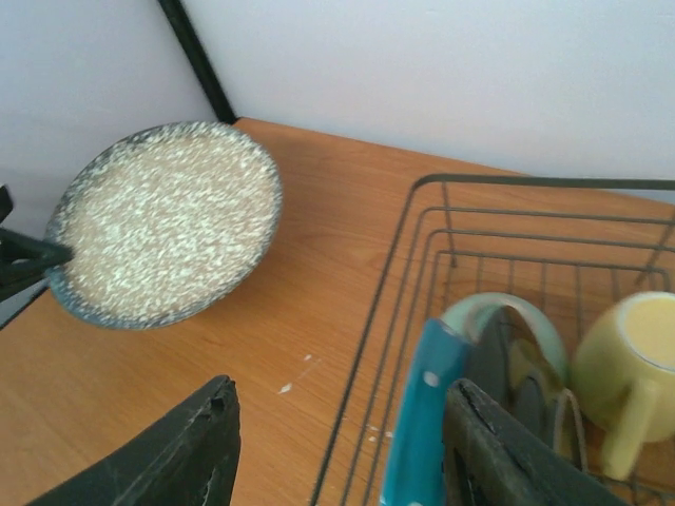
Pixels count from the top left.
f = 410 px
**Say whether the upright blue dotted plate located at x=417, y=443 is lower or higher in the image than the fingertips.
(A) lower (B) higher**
A

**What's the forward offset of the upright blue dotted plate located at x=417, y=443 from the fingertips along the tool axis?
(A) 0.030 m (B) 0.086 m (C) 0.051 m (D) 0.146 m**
C

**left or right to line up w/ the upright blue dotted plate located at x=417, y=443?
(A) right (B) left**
A

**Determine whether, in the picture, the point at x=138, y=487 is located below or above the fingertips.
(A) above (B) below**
B

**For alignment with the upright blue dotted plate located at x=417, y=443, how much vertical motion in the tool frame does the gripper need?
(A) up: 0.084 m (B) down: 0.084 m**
B

